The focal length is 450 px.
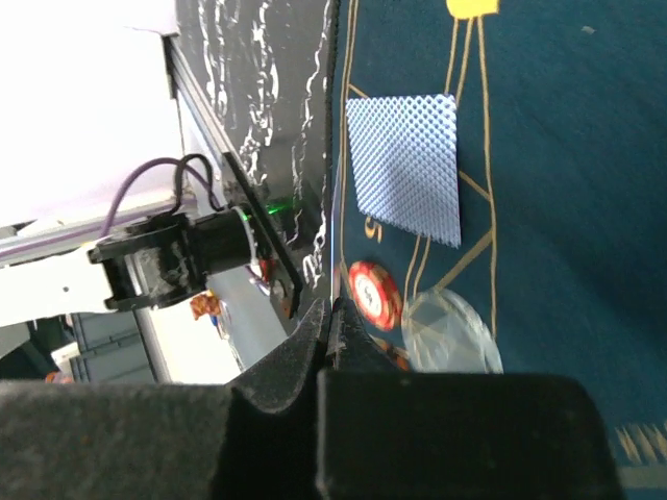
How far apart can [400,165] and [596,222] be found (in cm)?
10.0

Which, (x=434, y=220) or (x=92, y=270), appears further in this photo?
(x=92, y=270)

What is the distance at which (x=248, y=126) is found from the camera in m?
0.426

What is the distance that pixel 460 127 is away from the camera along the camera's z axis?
6.89 inches

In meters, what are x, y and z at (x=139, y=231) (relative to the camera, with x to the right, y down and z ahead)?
(-0.178, -0.017, 0.422)

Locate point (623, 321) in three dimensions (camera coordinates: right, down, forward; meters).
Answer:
(0.090, 0.022, 0.134)

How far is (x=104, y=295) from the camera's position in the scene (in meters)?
0.418

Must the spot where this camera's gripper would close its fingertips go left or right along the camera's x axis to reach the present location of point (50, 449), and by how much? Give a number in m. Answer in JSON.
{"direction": "left", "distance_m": 0.019}

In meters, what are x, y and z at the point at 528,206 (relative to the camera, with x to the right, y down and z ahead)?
(0.069, -0.015, 0.156)

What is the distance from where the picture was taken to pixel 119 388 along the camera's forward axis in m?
0.034

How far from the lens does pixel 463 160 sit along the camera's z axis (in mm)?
179

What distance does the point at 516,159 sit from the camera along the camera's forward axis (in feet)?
0.509

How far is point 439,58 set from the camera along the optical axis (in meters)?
0.174

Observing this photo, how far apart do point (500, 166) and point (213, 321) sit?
0.963m

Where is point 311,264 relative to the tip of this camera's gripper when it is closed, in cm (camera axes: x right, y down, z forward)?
(-1.8, -0.7, 23.4)

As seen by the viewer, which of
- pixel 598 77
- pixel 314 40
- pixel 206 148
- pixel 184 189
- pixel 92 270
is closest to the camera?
pixel 598 77

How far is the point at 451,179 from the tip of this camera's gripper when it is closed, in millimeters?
78

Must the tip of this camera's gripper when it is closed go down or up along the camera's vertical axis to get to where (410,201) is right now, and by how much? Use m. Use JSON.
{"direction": "up", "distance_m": 0.043}

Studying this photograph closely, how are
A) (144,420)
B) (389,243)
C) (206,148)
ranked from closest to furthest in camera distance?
(144,420) → (389,243) → (206,148)

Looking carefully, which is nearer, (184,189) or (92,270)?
(92,270)

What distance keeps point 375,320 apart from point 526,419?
242 mm

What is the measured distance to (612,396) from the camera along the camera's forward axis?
0.476ft

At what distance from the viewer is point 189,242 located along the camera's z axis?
435 mm

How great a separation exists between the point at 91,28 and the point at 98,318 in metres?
2.147

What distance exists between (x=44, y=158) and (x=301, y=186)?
494 mm

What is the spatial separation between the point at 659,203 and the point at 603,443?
0.113 m

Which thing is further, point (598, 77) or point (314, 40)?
point (314, 40)
